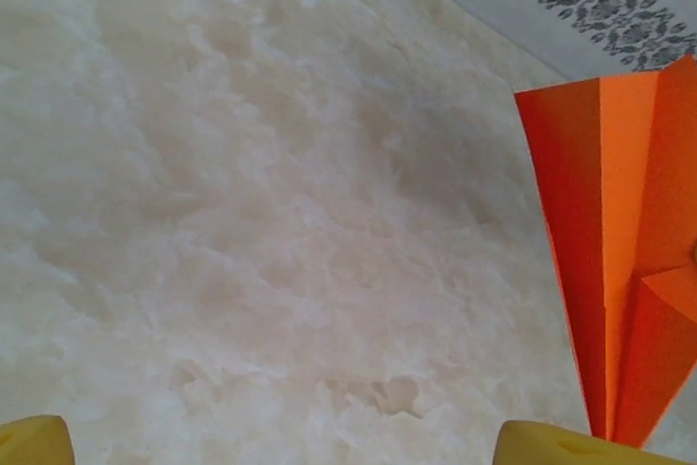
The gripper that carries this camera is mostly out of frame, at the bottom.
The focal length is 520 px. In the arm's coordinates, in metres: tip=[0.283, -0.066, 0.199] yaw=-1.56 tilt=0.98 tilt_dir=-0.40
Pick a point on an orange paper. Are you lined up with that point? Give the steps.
Orange paper: at (619, 143)
Going straight down, the gripper lands at: (75, 464)
Error right in the image ≈ 0.174 m
Error up in the image ≈ 0.130 m
Image right, in the arm's axes = (cos(yaw), sin(yaw)) = (cos(-1.56), sin(-1.56)) = (0.011, -1.000)
Image up, in the arm's axes = (-sin(yaw), cos(yaw)) = (1.000, 0.011)
Move = error right · image right + error up · image up = 0.174 · (0.011, -1.000) + 0.130 · (1.000, 0.011) = (0.132, -0.173) m
Goal = tip + move = (0.283, -0.066) + (0.132, -0.173) = (0.415, -0.239) m
Distance to move = √(0.132² + (-0.173)²) = 0.218 m
Lined up (within 0.02 m)? 0.218 ≥ 0.02, so no
